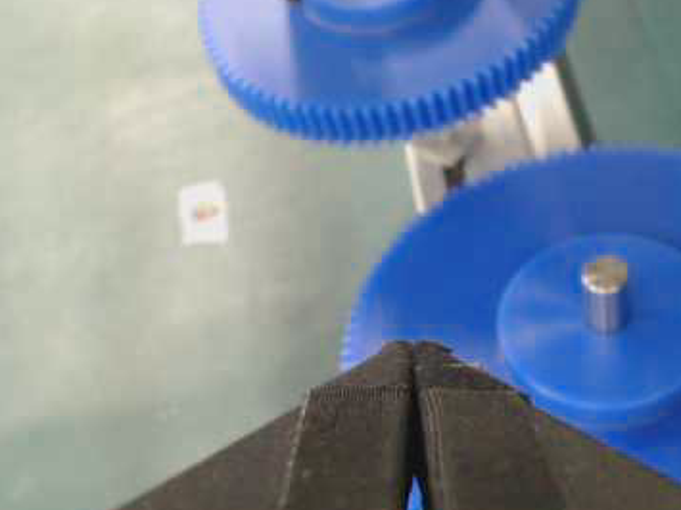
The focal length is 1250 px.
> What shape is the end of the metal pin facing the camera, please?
Round
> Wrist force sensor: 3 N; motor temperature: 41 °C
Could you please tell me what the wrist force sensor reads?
3 N
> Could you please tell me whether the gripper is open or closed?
The gripper is closed, with its fingertips together.
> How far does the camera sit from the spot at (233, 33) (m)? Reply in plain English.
0.348 m or so.
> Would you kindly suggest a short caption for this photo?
Gripper above two blue gears
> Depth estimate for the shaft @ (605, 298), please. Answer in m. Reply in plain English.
Around 0.320 m.
